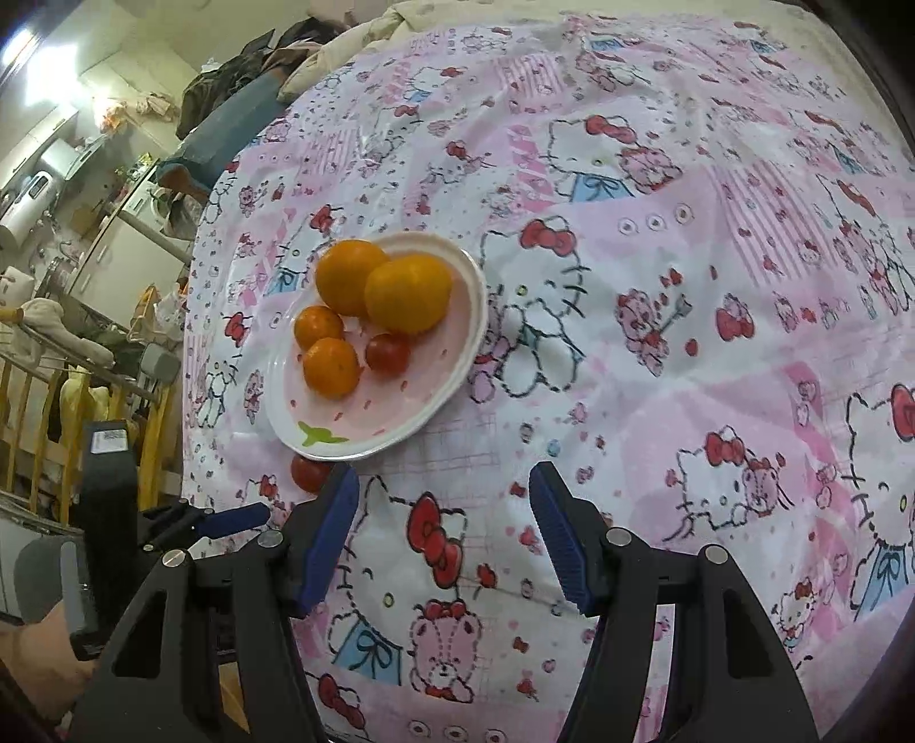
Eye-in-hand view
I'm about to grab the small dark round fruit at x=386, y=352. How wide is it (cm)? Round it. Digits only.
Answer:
3
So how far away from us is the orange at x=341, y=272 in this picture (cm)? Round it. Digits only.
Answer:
26
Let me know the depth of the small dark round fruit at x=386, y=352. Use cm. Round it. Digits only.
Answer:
24
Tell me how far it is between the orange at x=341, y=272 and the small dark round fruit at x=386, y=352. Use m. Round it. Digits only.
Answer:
0.08
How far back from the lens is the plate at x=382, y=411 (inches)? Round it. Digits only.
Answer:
10
